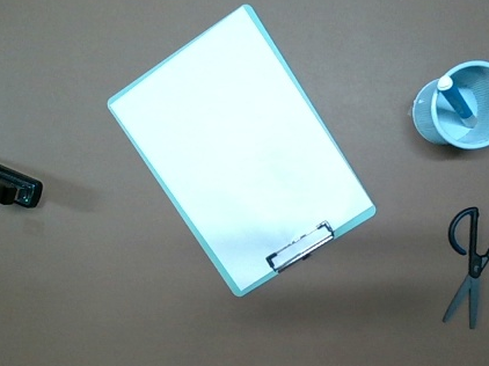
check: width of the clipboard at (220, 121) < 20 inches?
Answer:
yes
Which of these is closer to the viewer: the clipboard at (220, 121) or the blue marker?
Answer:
blue marker
